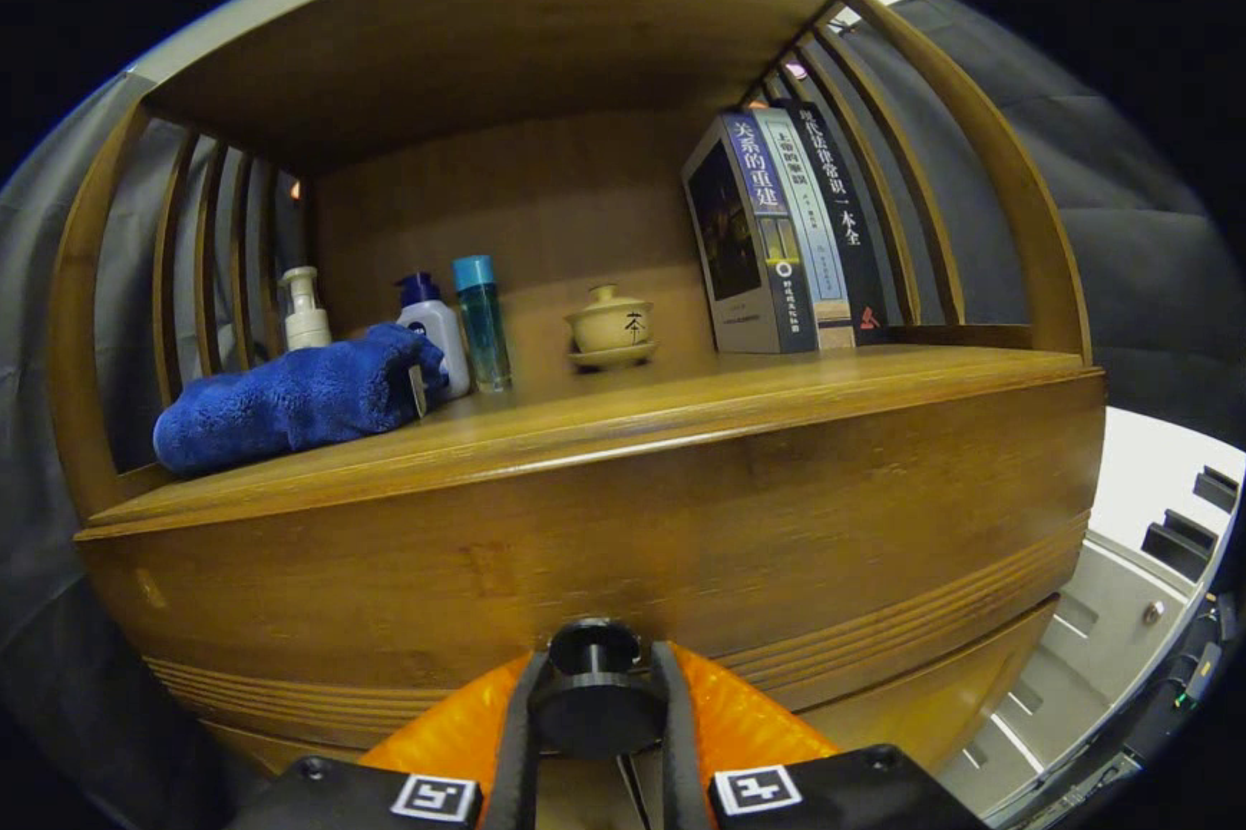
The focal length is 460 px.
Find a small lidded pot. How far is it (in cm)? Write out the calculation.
Position in the image: (611, 323)
Endpoints: (569, 331), (651, 321)
Size in pixels = sqrt((651 - 569)^2 + (331 - 321)^2) = 83 px
Physical size ≈ 7.6 cm
Distance from the camera = focal length * physical size / size in pixels = 460 * 7.6 / 83 = 42.1 cm
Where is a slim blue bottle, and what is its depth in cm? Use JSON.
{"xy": [481, 320], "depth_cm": 40.3}
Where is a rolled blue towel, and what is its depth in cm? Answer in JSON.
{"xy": [300, 402], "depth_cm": 20.7}
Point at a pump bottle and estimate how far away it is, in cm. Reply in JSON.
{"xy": [303, 310], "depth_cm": 38.4}
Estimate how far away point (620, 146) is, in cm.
42.2
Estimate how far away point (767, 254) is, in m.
0.294
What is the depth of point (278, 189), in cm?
35.2
